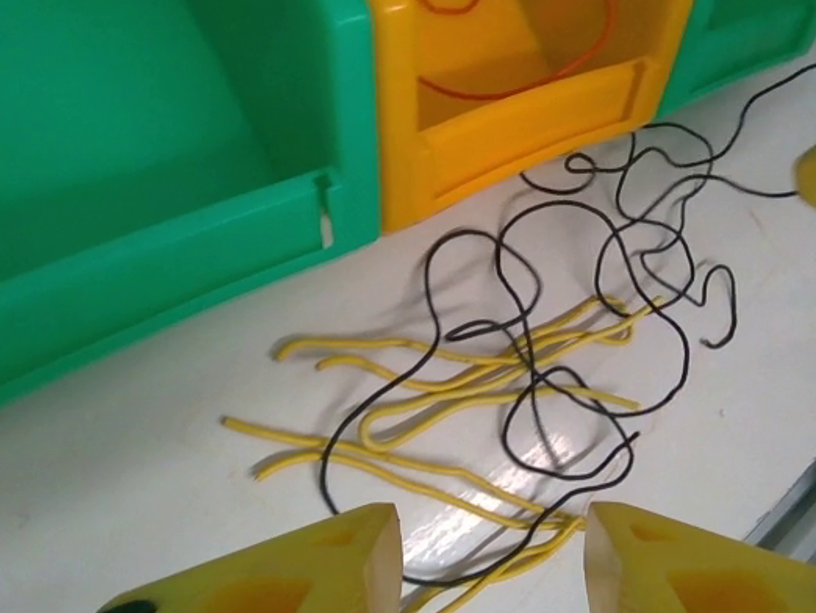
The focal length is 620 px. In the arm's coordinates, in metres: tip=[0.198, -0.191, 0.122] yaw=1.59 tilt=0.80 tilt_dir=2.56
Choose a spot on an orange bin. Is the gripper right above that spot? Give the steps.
Orange bin: at (532, 88)
Where the gripper would land: (314, 480)
Offset right in the picture ≈ 0.057 m
Offset up in the picture ≈ 0.125 m
Picture right, in the arm's axes = (cos(yaw), sin(yaw)) = (cos(1.59), sin(1.59)) = (-0.019, 1.000)
Picture up, in the arm's axes = (-sin(yaw), cos(yaw)) = (-1.000, -0.019)
Move = offset right · picture right + offset up · picture up = 0.057 · (-0.019, 1.000) + 0.125 · (-1.000, -0.019) = (-0.126, 0.055) m
Target = tip + move = (0.198, -0.191) + (-0.126, 0.055) = (0.072, -0.136) m
Length of the move = √((-0.126)² + 0.055²) = 0.137 m
Lined up (within 0.02 m)? 0.137 ≥ 0.02, so no
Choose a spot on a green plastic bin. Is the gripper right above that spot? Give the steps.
Green plastic bin: at (180, 114)
Where the gripper would land: (314, 480)
Offset right in the picture ≈ -0.045 m
Offset up in the picture ≈ 0.105 m
Picture right, in the arm's axes = (cos(yaw), sin(yaw)) = (cos(1.59), sin(1.59)) = (-0.019, 1.000)
Picture up, in the arm's axes = (-sin(yaw), cos(yaw)) = (-1.000, -0.019)
Move = offset right · picture right + offset up · picture up = -0.045 · (-0.019, 1.000) + 0.105 · (-1.000, -0.019) = (-0.104, -0.047) m
Target = tip + move = (0.198, -0.191) + (-0.104, -0.047) = (0.094, -0.238) m
Length of the move = √((-0.104)² + (-0.047)²) = 0.114 m
Lined up (within 0.02 m)? 0.114 ≥ 0.02, so no
